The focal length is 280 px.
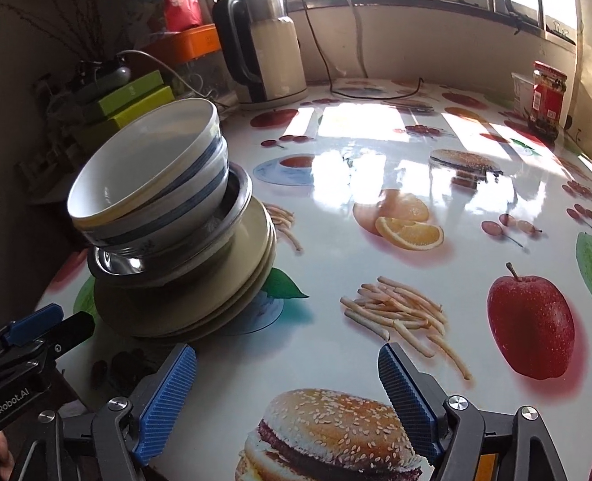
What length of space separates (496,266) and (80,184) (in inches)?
11.80

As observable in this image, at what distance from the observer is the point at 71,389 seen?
14.6 cm

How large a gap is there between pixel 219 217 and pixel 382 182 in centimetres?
16.3

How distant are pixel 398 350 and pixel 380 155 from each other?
9.46 inches

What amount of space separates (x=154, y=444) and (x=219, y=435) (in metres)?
0.075

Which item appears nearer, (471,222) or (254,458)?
(254,458)

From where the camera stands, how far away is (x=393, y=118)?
0.365m

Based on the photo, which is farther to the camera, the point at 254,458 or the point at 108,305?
the point at 108,305

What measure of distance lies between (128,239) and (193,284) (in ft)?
0.175

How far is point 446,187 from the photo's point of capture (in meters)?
0.235

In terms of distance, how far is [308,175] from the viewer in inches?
11.03

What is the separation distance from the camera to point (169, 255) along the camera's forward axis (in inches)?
5.59

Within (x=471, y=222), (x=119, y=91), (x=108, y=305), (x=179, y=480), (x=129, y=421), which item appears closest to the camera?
(x=129, y=421)

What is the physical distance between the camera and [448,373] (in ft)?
0.403

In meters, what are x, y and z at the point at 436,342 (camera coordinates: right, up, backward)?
(0.083, -0.057, -0.138)

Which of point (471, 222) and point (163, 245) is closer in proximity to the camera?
point (163, 245)

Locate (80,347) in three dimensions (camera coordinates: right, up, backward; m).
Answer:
(-0.190, -0.088, -0.175)

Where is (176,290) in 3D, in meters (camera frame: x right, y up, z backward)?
(-0.075, -0.030, -0.160)

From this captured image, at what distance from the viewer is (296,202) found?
0.817 ft

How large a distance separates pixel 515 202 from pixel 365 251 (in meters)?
0.173

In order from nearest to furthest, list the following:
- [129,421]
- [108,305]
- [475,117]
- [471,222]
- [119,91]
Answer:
1. [129,421]
2. [108,305]
3. [471,222]
4. [475,117]
5. [119,91]

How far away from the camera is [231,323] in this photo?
0.172 m

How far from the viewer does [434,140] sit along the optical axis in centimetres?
30.5
